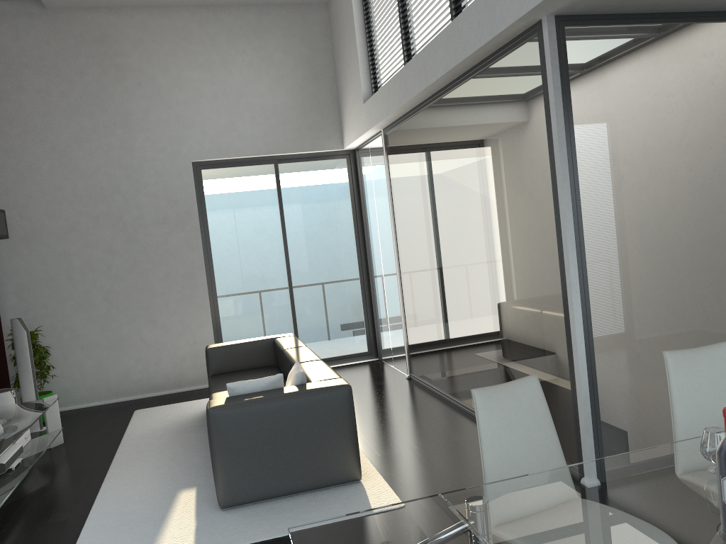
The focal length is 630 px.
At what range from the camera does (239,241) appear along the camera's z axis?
7.69 meters

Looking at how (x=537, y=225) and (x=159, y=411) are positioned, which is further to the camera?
(x=159, y=411)

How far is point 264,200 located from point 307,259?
90 cm

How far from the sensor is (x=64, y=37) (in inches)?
278

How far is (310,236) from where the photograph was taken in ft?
26.0

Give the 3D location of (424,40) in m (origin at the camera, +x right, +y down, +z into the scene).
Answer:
(0.52, -1.95, 5.30)

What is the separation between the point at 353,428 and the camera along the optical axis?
404 cm

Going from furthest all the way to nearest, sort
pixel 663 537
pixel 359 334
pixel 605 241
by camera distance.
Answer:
pixel 359 334 → pixel 605 241 → pixel 663 537

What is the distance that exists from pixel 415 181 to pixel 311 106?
2479mm

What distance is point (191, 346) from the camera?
748 cm

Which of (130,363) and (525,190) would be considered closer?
(525,190)

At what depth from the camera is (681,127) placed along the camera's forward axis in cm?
374

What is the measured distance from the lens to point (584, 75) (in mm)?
3569

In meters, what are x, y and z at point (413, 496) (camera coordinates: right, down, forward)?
(0.31, 1.36, 3.79)

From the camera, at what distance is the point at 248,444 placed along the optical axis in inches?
152

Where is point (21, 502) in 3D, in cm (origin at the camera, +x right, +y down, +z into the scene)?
(-240, 162, 442)

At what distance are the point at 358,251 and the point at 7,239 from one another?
4038mm

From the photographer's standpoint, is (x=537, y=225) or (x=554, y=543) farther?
(x=537, y=225)

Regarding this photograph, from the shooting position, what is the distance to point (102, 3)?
7.02m

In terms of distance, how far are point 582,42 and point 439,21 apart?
1.53 m

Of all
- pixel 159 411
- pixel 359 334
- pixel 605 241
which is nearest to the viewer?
pixel 605 241

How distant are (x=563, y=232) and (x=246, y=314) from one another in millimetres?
4934

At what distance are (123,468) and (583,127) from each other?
4115 mm
